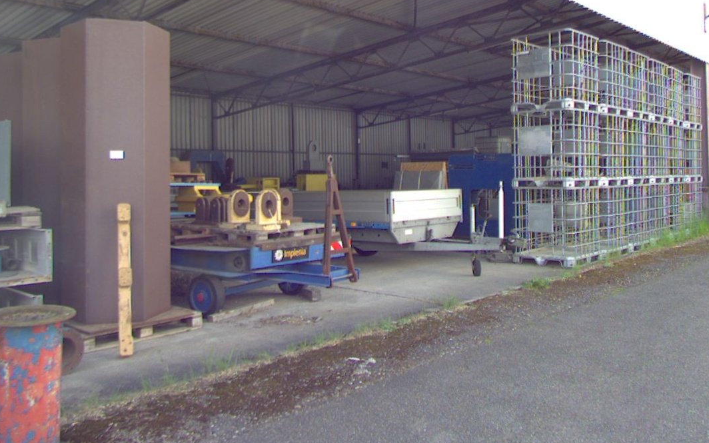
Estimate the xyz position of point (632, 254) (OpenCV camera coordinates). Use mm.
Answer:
(4580, 493, 11239)

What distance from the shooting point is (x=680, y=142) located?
14330mm

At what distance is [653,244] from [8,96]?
10601 millimetres

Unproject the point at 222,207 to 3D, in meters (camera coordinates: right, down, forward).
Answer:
(-1.50, -0.15, 7.48)

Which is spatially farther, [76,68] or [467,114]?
[467,114]

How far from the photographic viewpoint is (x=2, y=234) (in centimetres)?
561

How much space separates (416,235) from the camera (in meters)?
9.58

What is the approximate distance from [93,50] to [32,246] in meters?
1.63

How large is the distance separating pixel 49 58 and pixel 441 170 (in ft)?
29.5

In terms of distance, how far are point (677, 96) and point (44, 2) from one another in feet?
43.2

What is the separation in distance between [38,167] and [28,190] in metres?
0.24

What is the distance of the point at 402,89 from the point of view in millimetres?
25423

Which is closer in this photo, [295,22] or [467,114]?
[295,22]

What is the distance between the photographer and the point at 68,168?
566 centimetres

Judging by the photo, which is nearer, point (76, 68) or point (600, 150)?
point (76, 68)

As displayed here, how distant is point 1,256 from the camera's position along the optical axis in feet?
18.6

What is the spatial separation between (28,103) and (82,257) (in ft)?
5.80

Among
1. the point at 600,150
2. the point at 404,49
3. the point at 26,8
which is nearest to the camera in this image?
the point at 600,150

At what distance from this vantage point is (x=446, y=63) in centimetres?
2152

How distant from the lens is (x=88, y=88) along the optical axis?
542cm

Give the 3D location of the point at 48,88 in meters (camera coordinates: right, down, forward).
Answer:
(-2.94, -1.23, 6.17)

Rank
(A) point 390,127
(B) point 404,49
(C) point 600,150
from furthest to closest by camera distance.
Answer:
(A) point 390,127
(B) point 404,49
(C) point 600,150

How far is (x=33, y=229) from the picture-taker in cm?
624
